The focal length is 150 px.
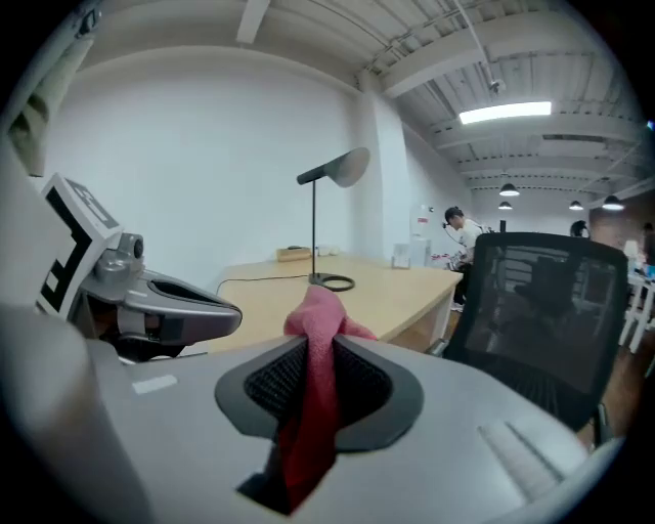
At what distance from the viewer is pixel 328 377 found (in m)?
0.085

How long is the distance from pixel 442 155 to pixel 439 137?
2.017 feet

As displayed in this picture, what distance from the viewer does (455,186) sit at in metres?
3.152

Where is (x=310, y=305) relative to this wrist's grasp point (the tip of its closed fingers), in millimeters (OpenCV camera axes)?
(-4, -16, 12)

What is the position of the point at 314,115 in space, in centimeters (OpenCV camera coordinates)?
(-9.3, -133.5, 114.3)

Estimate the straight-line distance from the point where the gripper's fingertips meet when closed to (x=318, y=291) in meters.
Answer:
0.034

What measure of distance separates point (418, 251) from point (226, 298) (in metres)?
2.098

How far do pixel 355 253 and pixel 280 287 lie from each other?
44.49 inches

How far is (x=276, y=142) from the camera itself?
1.037 m

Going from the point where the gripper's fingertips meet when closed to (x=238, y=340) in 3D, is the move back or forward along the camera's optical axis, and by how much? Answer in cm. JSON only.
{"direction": "forward", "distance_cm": 17.3}

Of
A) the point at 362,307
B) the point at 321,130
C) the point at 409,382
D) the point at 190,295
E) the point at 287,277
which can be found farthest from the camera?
the point at 321,130

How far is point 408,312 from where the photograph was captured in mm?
371

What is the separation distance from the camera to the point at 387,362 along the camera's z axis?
59 millimetres

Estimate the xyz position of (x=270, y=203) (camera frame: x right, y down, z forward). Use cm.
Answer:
(-40.8, -41.4, 110.1)

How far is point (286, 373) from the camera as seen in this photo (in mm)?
70

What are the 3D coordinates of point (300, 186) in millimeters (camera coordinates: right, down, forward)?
(-200, -586, 1203)

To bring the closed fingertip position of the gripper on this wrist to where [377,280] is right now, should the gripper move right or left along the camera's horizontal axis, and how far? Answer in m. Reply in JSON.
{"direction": "right", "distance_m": 0.229}

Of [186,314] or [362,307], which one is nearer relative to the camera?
[186,314]

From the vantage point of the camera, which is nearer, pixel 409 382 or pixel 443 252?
pixel 409 382

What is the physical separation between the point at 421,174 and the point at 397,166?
3.988 ft

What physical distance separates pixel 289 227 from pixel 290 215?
0.099m

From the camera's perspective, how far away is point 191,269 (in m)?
0.869

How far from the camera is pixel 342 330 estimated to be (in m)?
0.113

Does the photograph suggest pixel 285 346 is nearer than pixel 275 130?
Yes

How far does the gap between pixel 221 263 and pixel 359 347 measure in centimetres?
116.4

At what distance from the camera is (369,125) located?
4.222 feet

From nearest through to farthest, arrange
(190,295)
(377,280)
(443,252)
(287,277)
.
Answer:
(190,295), (377,280), (287,277), (443,252)
